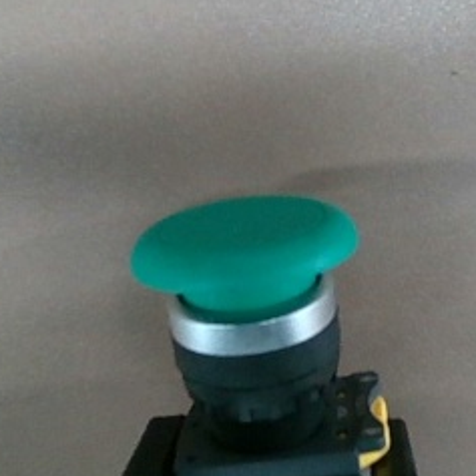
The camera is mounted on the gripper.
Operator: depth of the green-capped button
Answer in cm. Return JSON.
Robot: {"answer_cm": 13.3}
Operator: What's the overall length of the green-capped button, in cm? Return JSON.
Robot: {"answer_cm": 3.9}
